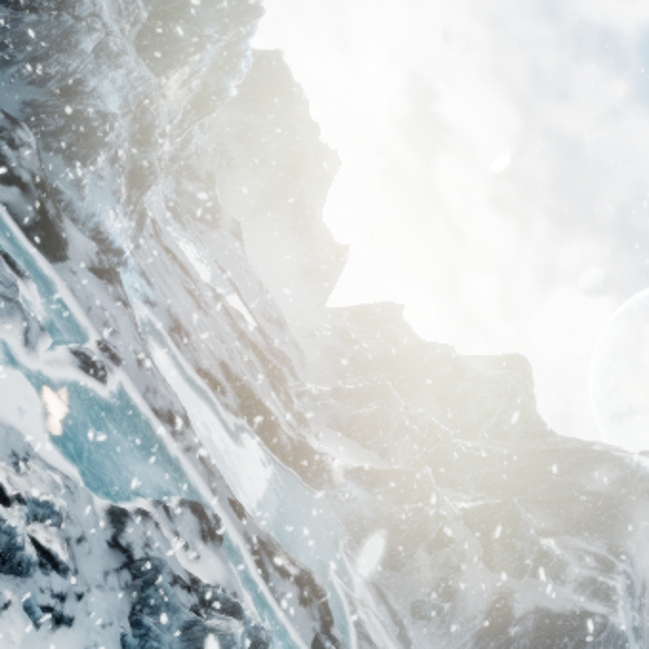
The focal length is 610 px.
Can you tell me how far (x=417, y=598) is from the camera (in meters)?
39.8

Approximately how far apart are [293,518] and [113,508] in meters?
17.1

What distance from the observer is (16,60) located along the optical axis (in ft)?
75.2

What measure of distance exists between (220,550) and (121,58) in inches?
780

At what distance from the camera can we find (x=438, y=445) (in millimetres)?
59332

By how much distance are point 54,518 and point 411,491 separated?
3524 centimetres

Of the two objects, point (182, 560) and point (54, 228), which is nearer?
point (182, 560)

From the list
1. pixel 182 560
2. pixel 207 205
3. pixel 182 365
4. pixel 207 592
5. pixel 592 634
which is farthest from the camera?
pixel 207 205

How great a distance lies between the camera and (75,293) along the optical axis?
19.0 metres

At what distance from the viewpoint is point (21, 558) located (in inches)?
380

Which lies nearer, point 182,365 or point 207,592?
point 207,592

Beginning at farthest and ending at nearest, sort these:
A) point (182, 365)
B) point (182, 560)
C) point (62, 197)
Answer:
point (182, 365)
point (62, 197)
point (182, 560)

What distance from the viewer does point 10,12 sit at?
23.0 metres

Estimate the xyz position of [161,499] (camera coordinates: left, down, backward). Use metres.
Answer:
(3.84, 4.11, -16.75)

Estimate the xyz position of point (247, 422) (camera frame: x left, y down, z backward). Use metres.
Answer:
(3.40, 4.38, -30.99)

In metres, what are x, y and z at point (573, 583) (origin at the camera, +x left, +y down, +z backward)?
(-19.21, 19.34, -47.69)

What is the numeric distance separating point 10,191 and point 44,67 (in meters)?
7.91

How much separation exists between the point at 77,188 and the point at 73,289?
604cm

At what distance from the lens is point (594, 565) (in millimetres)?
50223

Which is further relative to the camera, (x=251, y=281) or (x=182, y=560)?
(x=251, y=281)

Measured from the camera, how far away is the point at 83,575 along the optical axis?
36.0 ft

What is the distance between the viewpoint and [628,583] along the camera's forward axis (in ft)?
164

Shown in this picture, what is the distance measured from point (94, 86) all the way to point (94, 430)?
51.8ft
